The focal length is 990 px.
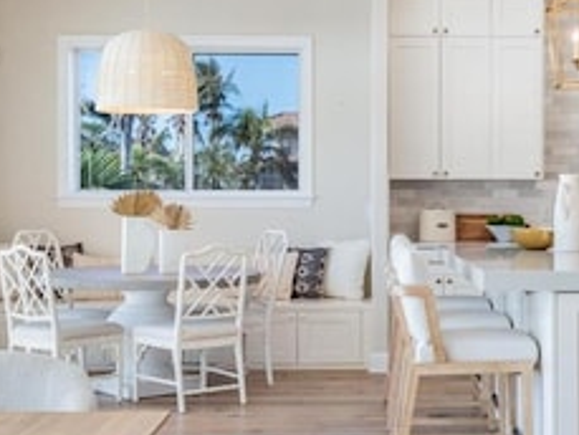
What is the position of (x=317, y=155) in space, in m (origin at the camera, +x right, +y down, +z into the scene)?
(0.22, -0.46, 7.40)

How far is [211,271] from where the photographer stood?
5.86 metres

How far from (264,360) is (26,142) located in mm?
2392

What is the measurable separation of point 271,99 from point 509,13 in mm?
1866

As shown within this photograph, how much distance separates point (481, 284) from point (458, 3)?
12.8 feet

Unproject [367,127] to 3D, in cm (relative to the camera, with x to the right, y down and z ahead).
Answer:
(59, -66, 736)

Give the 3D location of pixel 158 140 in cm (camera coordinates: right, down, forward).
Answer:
(-96, -57, 756)

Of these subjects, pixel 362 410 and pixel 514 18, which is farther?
pixel 514 18

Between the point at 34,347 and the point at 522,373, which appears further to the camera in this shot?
the point at 34,347

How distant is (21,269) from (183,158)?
2.11 m

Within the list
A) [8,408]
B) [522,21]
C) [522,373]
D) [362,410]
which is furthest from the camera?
[522,21]

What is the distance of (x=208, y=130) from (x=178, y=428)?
2.99 meters

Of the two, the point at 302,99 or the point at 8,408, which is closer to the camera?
the point at 8,408

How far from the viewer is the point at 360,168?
7366mm

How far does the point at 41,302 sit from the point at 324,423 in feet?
5.80

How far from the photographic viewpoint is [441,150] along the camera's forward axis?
22.8 feet

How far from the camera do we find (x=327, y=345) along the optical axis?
6.90 m

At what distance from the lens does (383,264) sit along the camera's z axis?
21.6 ft

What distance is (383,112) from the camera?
6652 mm

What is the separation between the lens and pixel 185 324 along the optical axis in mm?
5660

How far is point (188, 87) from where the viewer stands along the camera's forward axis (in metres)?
5.99

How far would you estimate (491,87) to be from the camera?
22.6 ft

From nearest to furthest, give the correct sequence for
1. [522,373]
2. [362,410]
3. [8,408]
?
[8,408] → [522,373] → [362,410]
